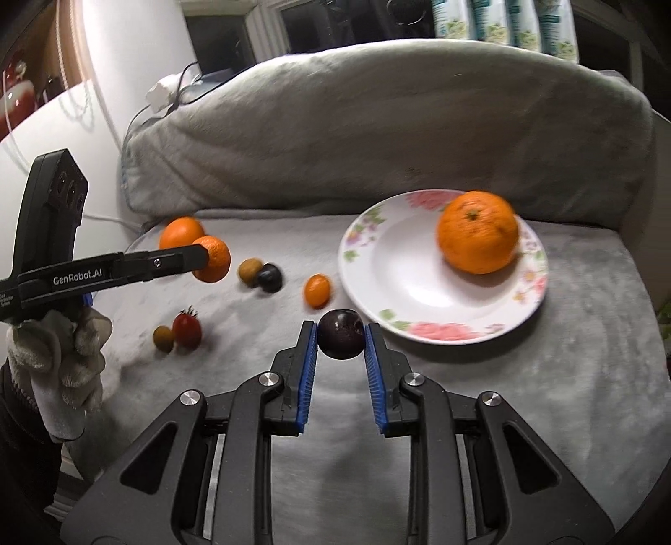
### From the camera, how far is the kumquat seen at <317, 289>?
around 217 mm

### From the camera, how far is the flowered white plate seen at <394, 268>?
around 228 mm

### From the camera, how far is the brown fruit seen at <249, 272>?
around 250 mm

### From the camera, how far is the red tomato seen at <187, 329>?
around 208 mm

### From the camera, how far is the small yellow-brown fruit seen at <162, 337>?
around 211 mm

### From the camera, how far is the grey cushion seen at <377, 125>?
around 220 mm

